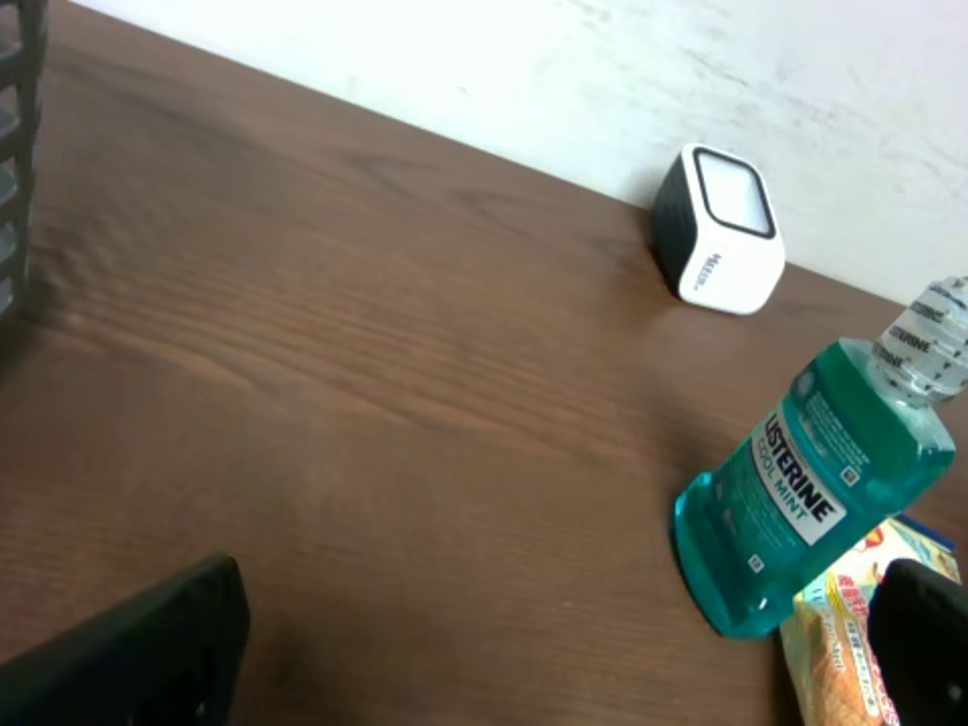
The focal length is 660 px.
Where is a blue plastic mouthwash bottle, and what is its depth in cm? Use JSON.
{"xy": [848, 450], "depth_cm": 24.2}
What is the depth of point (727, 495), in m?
0.298
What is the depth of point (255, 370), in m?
0.306
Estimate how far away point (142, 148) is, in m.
0.394
